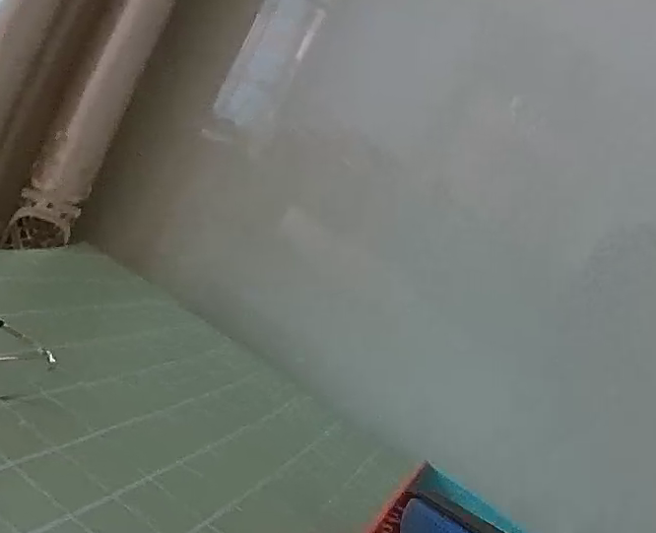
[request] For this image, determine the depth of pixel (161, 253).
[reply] About 689 mm.
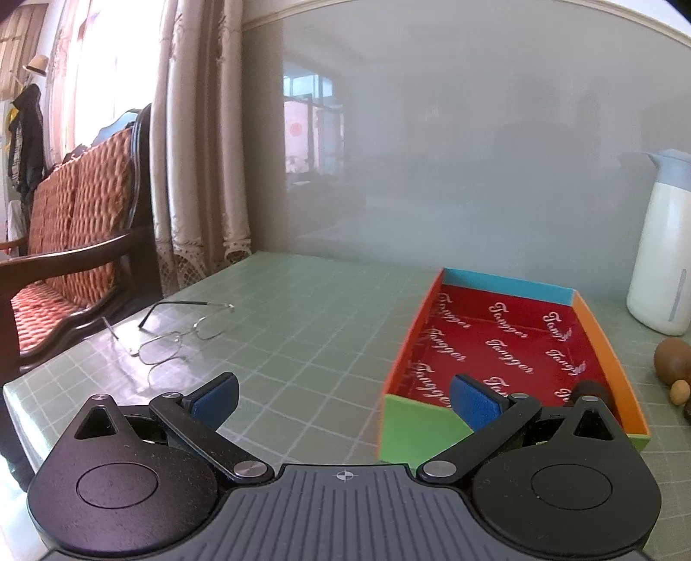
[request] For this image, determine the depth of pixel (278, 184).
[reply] About 621 mm.
